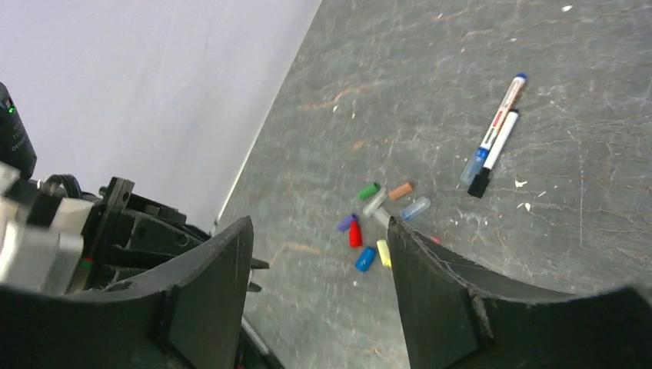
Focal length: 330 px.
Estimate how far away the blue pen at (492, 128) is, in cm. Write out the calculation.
Real size: about 13.5 cm
Opposite edges: (464, 184), (521, 73)
Size in the image = sqrt((521 - 464)^2 + (184 - 73)^2) = 125 px
Distance from the camera = focal length * real size / size in the image = 330 * 13.5 / 125 = 35.6 cm
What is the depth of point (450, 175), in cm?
39.1
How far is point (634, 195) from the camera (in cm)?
27.8
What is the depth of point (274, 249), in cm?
55.7
